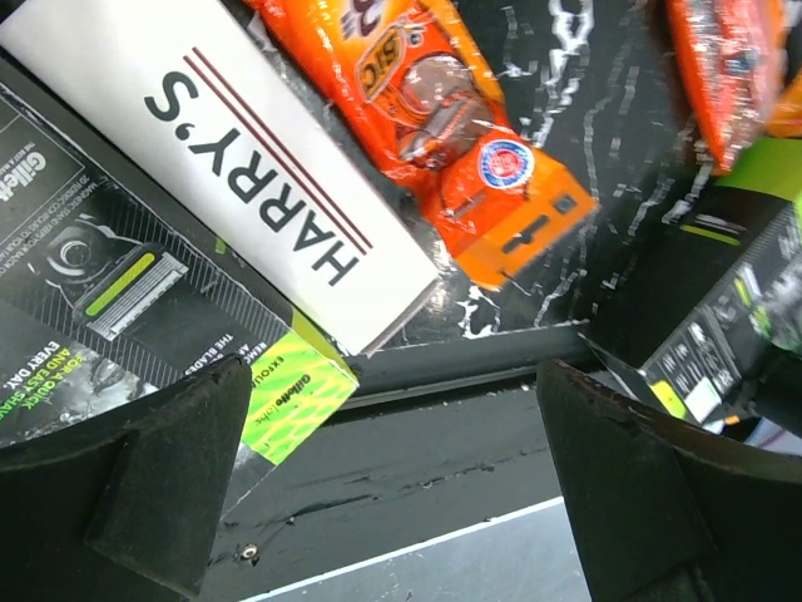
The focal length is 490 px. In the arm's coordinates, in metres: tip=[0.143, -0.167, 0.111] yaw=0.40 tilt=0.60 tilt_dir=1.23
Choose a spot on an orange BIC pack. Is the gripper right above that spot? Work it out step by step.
Orange BIC pack: pixel (402, 68)
Going straight down, the gripper lands at: (329, 288)
Error right in the picture: about 0.043 m
Error up in the picture: about 0.085 m
Picture right, in the arm's axes = (cos(yaw), sin(yaw)) = (cos(0.40), sin(0.40)) = (0.921, 0.389)
Picture up, in the arm's axes = (-sin(yaw), cos(yaw)) = (-0.389, 0.921)
Move = error right * picture right + error up * picture up = 0.043 * (0.921, 0.389) + 0.085 * (-0.389, 0.921) = (0.007, 0.095) m
New position = tip + move = (0.143, -0.167) + (0.007, 0.095) = (0.150, -0.072) m
Length of the move = sqrt(0.007^2 + 0.095^2) = 0.095 m
Lined up (within 0.02 m)? 0.095 >= 0.02, so no
